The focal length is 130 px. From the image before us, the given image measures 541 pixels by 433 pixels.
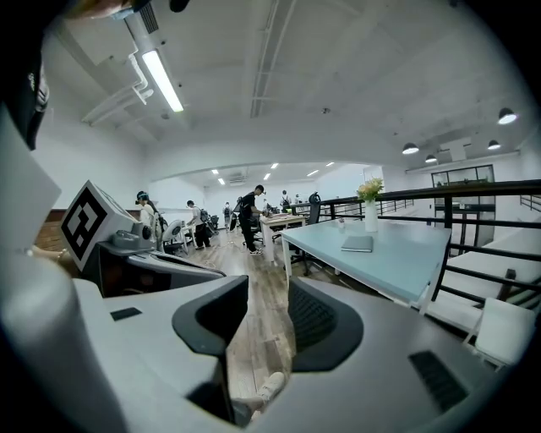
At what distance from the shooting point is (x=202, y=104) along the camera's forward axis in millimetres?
2065

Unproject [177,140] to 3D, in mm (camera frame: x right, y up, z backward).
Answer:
(-2339, 1814, -2494)

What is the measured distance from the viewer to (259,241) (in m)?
3.93

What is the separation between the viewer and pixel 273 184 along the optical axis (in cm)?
565.1

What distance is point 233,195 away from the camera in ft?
18.90

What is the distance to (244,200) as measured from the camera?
2611mm

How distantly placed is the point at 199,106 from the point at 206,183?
378.1cm

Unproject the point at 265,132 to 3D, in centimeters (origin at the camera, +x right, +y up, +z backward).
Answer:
(-15.6, 205.4, -290.3)

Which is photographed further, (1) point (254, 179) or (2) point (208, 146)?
(1) point (254, 179)

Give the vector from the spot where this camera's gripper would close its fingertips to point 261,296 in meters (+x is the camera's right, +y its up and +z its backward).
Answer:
(-0.109, -0.955, -1.287)

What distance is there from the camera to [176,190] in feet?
12.21

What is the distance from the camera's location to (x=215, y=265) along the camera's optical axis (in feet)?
8.17

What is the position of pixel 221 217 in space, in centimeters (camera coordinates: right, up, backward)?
(-228.7, -18.9, -570.4)

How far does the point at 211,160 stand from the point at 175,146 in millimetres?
1066

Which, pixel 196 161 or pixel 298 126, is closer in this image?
pixel 196 161

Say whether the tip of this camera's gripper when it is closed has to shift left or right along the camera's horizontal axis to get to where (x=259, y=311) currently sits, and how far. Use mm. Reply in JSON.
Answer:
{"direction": "left", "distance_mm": 110}

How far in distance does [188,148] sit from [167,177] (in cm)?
86.8

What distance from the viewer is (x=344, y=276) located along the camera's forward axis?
147.3 cm

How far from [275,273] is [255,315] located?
0.87 meters

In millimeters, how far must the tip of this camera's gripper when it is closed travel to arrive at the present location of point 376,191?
979

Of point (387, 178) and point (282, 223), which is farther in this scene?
point (387, 178)

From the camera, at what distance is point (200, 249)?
3.75 metres

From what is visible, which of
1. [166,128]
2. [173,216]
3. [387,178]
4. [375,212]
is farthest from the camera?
[387,178]

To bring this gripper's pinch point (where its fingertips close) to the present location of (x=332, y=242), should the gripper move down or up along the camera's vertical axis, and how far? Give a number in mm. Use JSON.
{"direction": "down", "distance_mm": 129}

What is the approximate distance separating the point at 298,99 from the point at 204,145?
2561 millimetres

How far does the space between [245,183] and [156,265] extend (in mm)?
5934

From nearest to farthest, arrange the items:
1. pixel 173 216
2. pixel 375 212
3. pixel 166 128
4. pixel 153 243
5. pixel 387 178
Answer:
pixel 375 212, pixel 153 243, pixel 166 128, pixel 173 216, pixel 387 178
